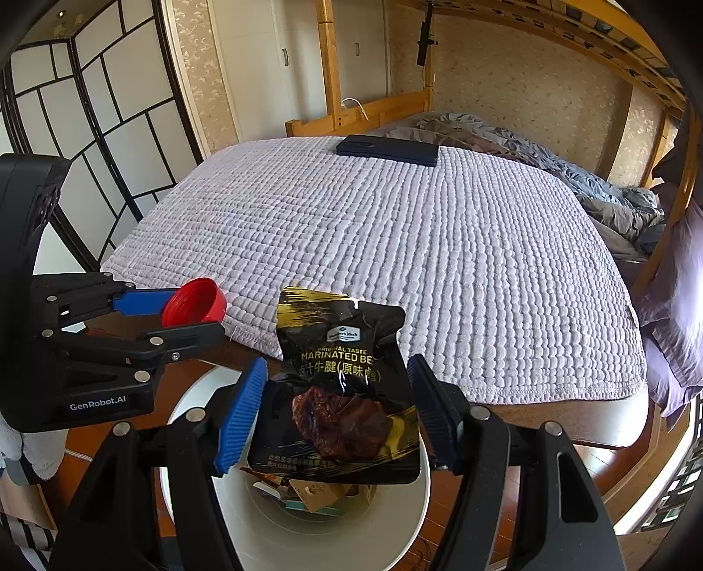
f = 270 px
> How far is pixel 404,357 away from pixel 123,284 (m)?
0.202 m
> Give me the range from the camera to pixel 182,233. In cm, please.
30.0 cm
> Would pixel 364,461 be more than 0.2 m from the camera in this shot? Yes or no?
No
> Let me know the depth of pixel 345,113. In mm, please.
1234 mm
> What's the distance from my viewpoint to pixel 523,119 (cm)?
147.9 cm
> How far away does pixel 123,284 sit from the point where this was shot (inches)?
5.6 in
